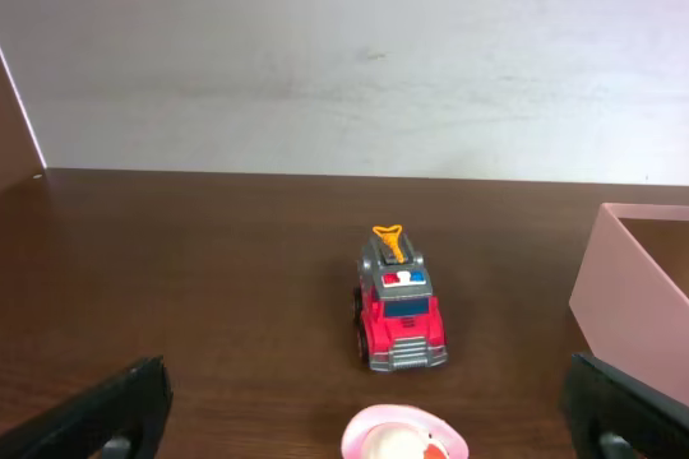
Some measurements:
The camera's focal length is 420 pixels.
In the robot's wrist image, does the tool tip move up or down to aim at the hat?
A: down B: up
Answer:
A
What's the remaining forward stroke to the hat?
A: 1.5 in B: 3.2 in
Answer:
B
